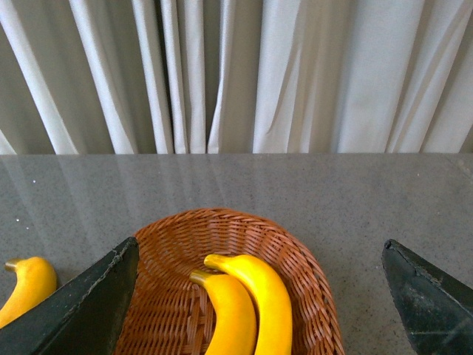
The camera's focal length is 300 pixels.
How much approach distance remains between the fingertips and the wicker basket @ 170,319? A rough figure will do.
~12 cm
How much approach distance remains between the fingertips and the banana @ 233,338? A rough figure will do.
~7 cm
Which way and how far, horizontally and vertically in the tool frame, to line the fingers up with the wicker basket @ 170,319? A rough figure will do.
8 cm left / 22 cm down
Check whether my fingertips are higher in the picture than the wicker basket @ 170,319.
yes
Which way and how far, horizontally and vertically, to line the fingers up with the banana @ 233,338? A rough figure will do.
1 cm left / 17 cm down
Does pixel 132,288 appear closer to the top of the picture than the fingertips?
no
